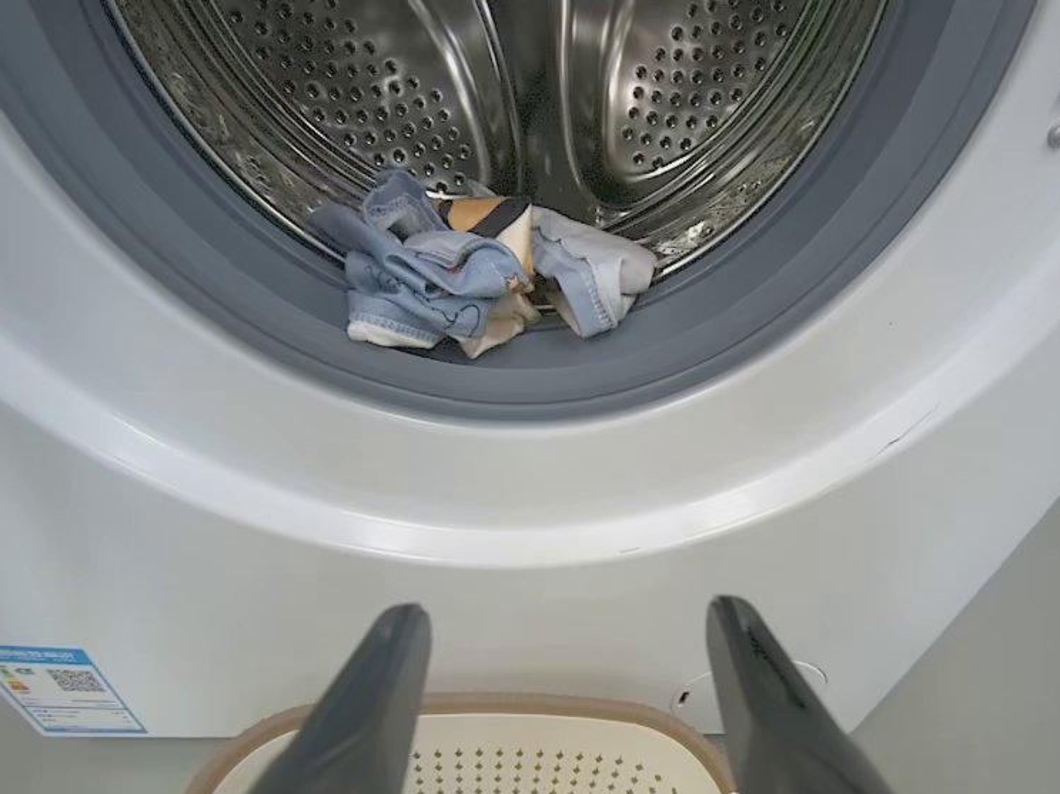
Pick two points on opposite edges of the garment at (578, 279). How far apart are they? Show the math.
True span ≈ 4.1 cm
Endpoints: (564, 317), (598, 229)
Apparent span = sqrt((598 - 564)^2 + (317 - 229)^2) = 94 px
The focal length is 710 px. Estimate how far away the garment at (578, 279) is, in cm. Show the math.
Depth = focal length * true span / apparent span = 710 * 4.1 / 94 = 31.0 cm
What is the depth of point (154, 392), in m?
0.272
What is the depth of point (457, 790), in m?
0.420
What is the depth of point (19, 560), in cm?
31.2
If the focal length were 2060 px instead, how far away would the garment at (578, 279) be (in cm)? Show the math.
Depth = focal length * true span / apparent span = 2060 * 4.1 / 94 = 89.9 cm
